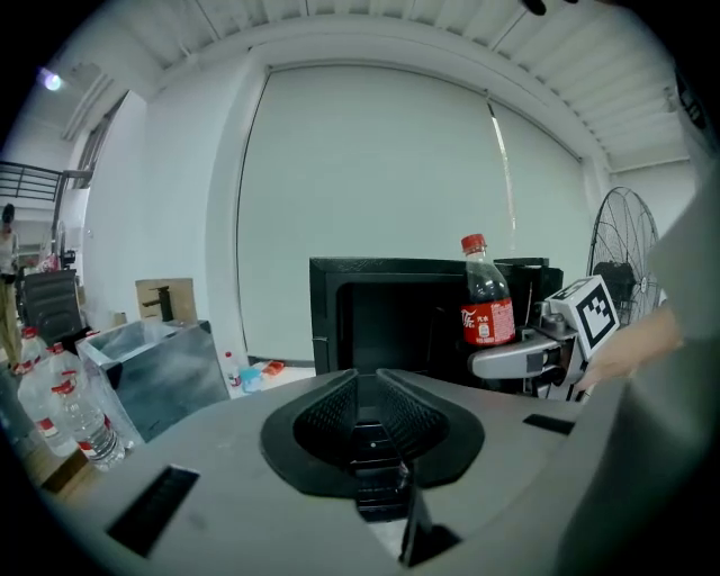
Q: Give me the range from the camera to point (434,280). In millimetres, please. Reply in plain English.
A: Around 222 mm.
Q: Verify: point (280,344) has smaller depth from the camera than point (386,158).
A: No.
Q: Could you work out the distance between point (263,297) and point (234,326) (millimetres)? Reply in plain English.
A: Close to 245 mm.
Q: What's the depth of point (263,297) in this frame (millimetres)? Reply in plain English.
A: Roughly 873 mm from the viewpoint.
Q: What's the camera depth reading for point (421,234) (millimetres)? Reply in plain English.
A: Maybe 868 mm.
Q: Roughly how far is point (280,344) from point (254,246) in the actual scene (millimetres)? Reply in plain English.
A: About 579 mm, straight-line.
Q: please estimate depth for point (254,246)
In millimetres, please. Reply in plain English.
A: Around 828 mm.
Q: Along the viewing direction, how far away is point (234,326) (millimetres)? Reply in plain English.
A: It's about 819 mm away.
